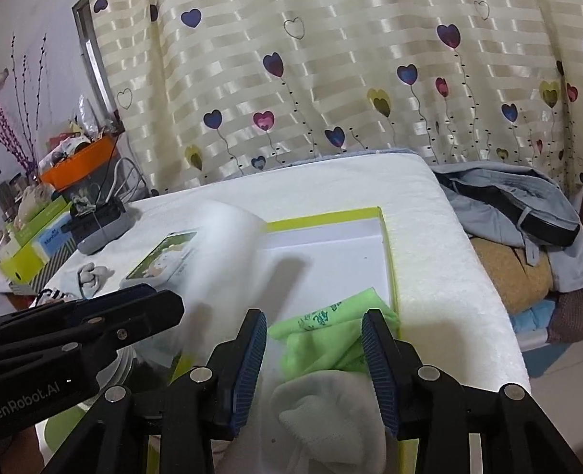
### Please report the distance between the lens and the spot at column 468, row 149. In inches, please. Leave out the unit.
25.7

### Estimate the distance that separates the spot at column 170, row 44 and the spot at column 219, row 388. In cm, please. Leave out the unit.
75.1

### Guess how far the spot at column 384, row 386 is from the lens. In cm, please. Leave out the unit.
7.8

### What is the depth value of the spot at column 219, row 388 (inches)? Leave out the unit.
2.9

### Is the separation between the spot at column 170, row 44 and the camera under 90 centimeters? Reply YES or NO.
YES.

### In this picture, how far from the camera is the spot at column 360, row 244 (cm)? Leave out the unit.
29.5

